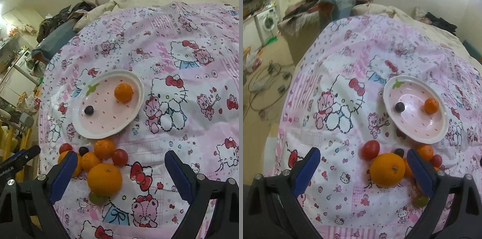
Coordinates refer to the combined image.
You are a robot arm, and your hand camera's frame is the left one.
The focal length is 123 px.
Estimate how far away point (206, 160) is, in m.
0.155
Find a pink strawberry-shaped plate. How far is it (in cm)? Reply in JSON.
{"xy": [138, 104], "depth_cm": 25.6}
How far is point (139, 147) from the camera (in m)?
0.224
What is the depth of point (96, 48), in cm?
41.6
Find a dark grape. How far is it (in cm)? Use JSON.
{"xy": [88, 110], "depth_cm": 30.9}
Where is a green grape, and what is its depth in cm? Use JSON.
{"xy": [97, 196], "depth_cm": 18.8}
